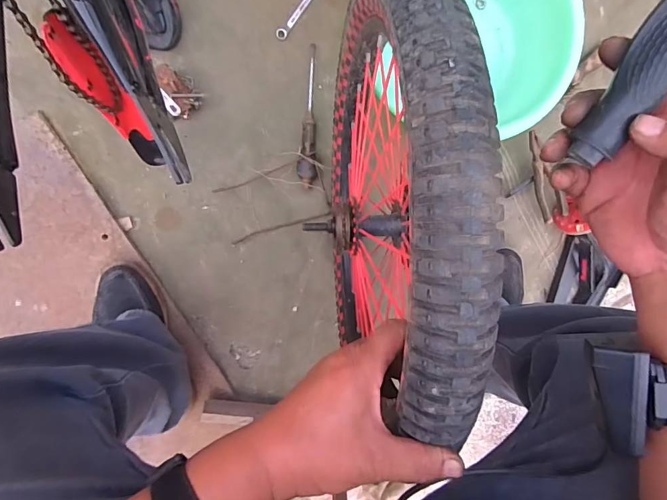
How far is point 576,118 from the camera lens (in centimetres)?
23.2

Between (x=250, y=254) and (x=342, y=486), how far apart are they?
49.4 cm

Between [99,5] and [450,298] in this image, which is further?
[99,5]

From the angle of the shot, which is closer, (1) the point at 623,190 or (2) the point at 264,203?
(1) the point at 623,190

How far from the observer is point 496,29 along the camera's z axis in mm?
695

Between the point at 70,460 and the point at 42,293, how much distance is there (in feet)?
1.58

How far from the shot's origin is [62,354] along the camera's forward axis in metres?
0.42

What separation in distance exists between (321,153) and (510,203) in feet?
1.18

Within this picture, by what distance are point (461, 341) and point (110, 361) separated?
1.404 ft

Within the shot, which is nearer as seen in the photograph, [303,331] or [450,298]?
[450,298]

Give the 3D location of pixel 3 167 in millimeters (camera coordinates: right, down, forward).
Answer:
(-230, -58, 298)

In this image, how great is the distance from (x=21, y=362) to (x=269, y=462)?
0.914 ft

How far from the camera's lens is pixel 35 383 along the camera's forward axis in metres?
0.30

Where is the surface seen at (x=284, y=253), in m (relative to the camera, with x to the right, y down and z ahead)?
(-0.082, 0.005, 0.699)

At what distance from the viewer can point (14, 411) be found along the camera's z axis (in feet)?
0.89

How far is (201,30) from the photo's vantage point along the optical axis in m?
0.65

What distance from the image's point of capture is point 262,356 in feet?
2.37

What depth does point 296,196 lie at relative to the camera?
69.3cm

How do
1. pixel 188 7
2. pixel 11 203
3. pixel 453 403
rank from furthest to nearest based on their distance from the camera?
pixel 188 7 → pixel 11 203 → pixel 453 403

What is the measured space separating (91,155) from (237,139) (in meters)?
0.23

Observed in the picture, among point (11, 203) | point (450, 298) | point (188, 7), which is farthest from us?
point (188, 7)

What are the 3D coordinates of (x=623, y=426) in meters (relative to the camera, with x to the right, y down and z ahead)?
(0.180, 0.109, 0.241)

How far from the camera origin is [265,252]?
2.300 feet
